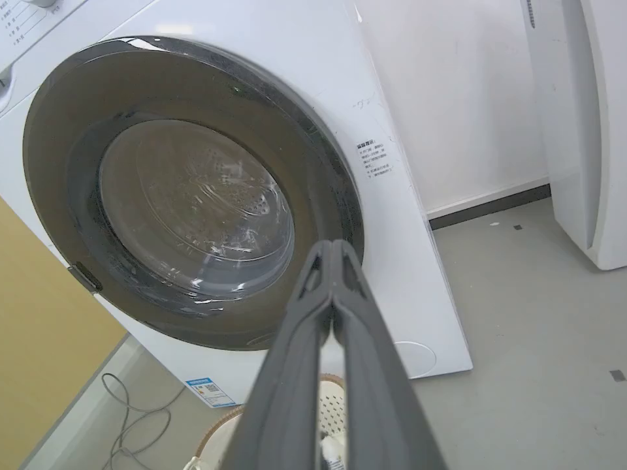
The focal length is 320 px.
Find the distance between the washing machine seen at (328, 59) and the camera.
33.5 cm
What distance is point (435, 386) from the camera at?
60.5 cm
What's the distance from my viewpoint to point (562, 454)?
43.4 cm
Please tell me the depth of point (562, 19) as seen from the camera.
43.4 cm
